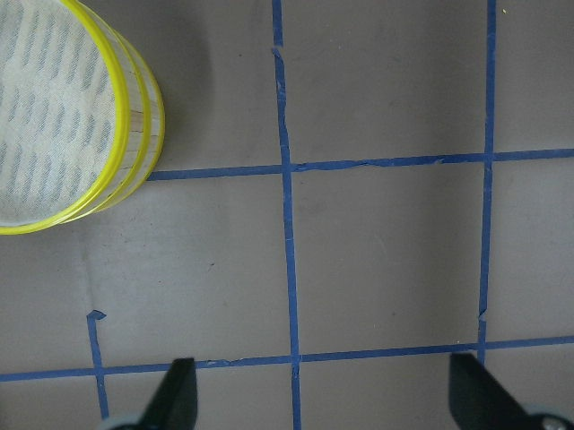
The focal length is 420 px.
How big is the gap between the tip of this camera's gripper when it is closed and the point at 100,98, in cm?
33.1

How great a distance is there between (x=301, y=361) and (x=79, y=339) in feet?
0.91

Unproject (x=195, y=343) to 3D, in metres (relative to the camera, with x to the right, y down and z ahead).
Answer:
(-0.116, 0.159, 0.517)

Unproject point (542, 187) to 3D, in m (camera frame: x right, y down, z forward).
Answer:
(0.302, -0.033, 0.496)

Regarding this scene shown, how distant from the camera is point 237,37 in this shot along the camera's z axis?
457 mm

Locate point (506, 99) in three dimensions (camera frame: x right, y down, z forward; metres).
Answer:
(0.249, -0.132, 0.477)

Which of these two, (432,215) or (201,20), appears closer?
(201,20)

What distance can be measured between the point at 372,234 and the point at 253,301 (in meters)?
0.17

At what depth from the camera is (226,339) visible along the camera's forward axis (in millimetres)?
517

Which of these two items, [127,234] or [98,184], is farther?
[127,234]

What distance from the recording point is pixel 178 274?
0.50 metres

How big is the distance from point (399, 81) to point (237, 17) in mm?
193

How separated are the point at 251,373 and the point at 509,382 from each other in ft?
1.10

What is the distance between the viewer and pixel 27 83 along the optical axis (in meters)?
0.38

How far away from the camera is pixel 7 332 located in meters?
0.51

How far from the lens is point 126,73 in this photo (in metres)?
0.36

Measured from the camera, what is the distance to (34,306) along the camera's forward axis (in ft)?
1.65

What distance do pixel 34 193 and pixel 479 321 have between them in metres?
0.52

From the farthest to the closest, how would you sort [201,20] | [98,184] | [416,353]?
[416,353] → [201,20] → [98,184]

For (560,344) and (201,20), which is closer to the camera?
(201,20)

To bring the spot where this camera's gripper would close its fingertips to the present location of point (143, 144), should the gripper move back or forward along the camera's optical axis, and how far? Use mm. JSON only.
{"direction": "forward", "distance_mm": 242}

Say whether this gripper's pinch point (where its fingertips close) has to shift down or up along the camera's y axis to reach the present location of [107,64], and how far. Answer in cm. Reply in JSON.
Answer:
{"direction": "up", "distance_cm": 18.1}

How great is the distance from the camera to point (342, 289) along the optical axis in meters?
0.51

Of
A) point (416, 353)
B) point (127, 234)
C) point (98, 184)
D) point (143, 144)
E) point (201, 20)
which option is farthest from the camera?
point (416, 353)

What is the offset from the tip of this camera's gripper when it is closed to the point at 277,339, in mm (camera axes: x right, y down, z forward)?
(-26, 97, 359)

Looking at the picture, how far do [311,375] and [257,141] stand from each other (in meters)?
0.30

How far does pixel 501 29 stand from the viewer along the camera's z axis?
0.46 m
